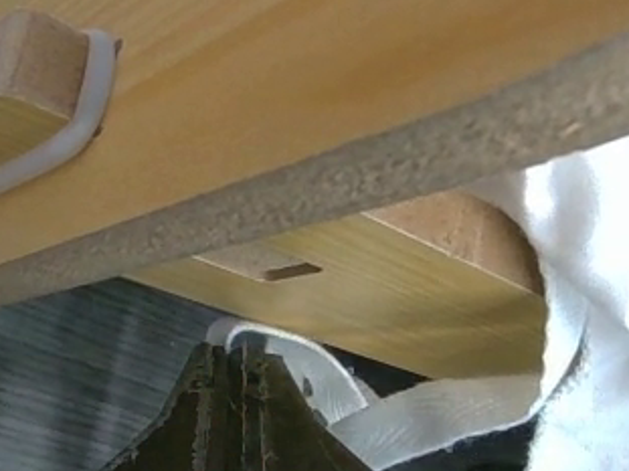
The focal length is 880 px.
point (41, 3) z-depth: 106 millimetres
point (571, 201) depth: 118 millimetres
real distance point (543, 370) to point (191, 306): 91 millimetres
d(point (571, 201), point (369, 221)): 31 millimetres
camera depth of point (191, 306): 200 millimetres
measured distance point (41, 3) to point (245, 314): 60 millimetres
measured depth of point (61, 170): 87 millimetres
